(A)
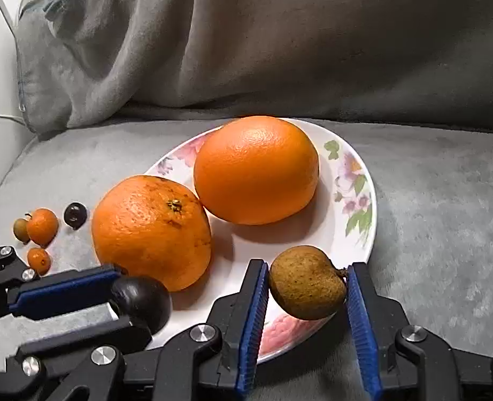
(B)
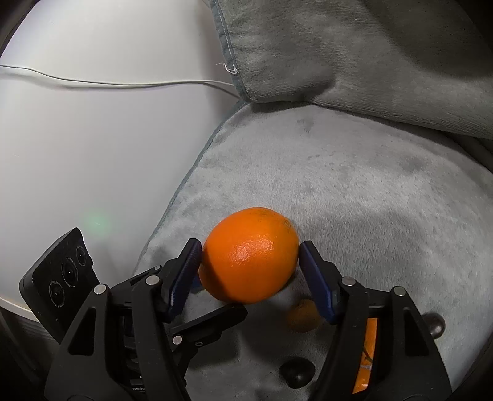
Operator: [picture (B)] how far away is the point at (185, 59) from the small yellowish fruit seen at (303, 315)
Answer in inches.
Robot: about 11.2 inches
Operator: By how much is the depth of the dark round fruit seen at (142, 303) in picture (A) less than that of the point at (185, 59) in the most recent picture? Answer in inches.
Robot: 2.4 inches
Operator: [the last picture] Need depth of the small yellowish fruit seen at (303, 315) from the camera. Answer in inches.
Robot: about 4.2 inches
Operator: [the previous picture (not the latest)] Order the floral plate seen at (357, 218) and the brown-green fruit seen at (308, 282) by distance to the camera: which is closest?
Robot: the brown-green fruit
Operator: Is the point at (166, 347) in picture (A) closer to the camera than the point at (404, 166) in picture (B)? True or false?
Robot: true
